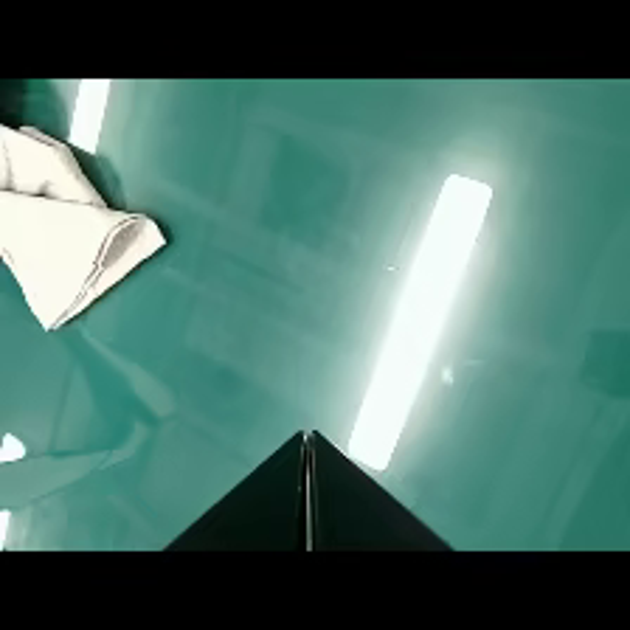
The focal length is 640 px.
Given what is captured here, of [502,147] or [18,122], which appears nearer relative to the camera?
[502,147]

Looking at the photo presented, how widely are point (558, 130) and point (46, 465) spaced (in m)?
0.46

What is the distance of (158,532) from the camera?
1.622 feet

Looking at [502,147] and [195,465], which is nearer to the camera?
[502,147]

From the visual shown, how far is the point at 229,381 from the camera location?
442 mm

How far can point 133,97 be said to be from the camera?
466 mm

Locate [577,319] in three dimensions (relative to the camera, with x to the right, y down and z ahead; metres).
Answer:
(0.152, -0.016, 0.324)

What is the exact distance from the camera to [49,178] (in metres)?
0.49

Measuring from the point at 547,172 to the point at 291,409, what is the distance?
201 mm

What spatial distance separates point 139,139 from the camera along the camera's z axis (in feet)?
1.53

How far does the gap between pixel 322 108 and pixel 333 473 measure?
0.30 m

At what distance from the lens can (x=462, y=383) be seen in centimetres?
35.5

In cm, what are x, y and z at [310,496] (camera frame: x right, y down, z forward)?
(0.8, 3.2, 13.9)

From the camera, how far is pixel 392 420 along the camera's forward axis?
38.1cm

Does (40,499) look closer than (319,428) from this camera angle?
No

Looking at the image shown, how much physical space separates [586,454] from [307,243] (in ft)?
0.64

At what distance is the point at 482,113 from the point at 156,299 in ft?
0.83

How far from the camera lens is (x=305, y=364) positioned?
40.7 cm

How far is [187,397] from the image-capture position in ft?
1.52

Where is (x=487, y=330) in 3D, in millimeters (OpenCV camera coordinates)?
(115, -11, 346)
